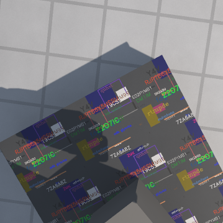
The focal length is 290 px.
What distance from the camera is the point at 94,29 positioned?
0.258m

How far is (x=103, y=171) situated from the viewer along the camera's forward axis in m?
0.232

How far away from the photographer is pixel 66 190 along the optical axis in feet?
0.781

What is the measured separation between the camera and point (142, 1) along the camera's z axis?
0.818 feet

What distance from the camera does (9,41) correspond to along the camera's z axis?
0.887 ft

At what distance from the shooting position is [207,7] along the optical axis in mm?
241

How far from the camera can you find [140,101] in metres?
0.224
